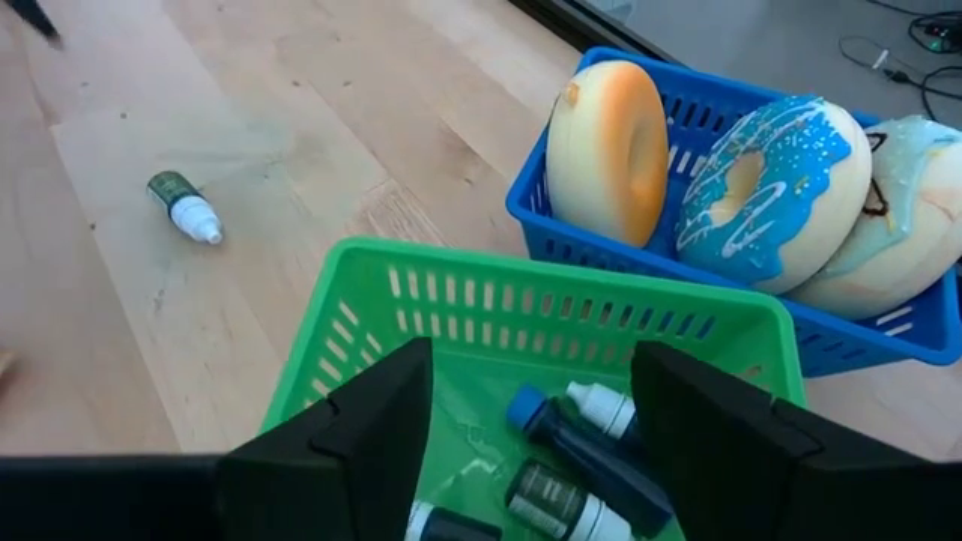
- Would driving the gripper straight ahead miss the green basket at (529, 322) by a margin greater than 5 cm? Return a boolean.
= false
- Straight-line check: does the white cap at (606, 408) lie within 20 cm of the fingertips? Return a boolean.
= true
